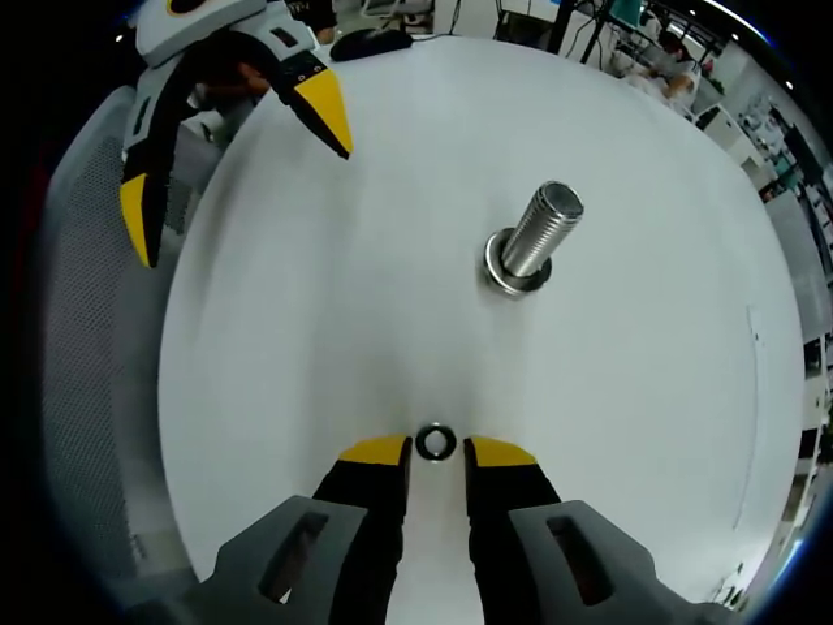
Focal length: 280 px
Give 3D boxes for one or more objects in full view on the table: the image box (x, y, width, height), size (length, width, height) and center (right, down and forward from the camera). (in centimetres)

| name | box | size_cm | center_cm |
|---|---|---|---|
| silver metal bolt | [484, 181, 99, 117] | [3.4, 2.7, 6.6] | [4.6, -2.8, 11.1] |

